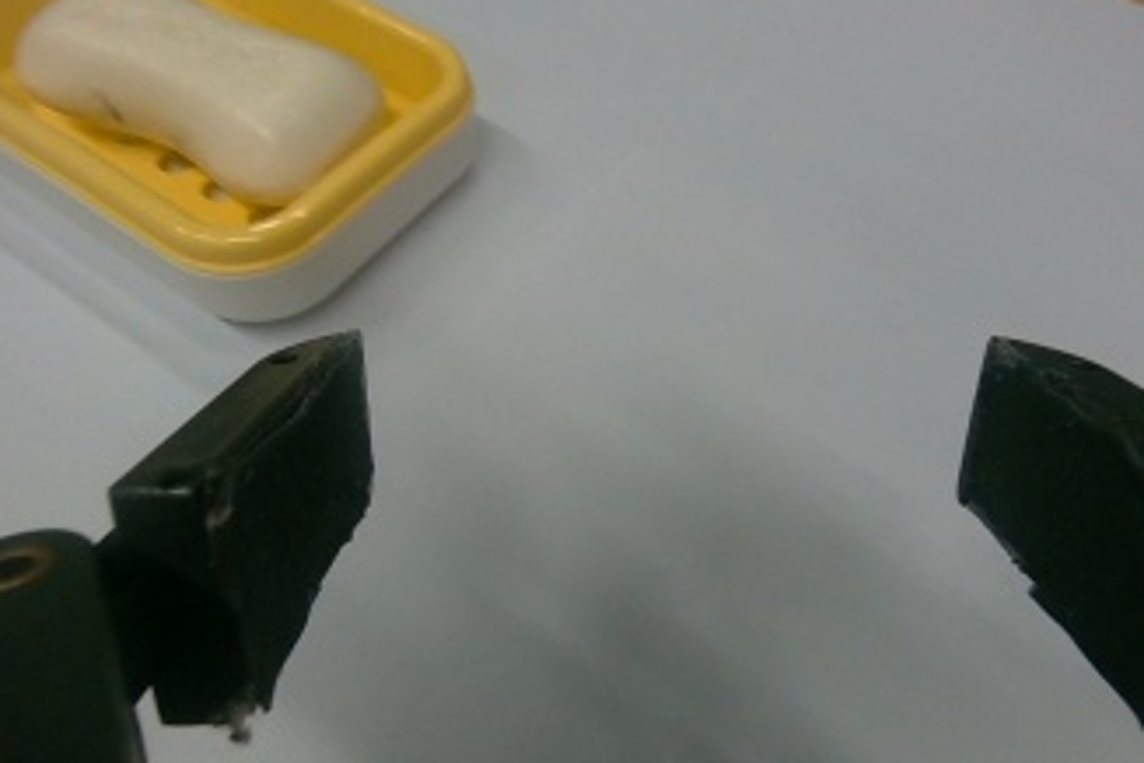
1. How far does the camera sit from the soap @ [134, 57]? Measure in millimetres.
~186 mm.
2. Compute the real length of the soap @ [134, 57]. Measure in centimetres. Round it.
~9 cm.
